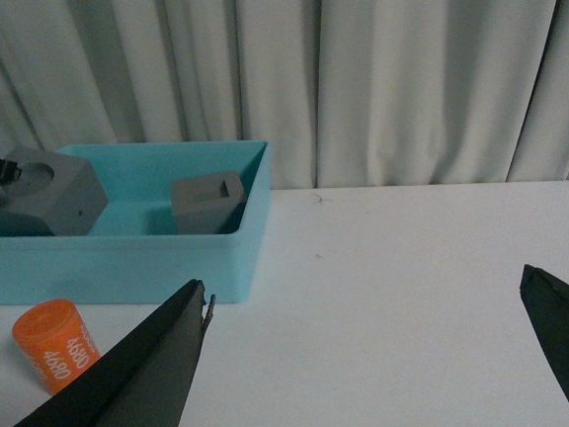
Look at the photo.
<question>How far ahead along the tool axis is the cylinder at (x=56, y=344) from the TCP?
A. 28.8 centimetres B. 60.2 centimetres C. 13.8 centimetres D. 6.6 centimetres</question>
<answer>C.</answer>
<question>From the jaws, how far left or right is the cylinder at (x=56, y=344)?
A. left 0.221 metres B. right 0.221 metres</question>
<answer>A.</answer>
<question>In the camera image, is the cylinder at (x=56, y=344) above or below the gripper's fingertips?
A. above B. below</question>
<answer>B.</answer>
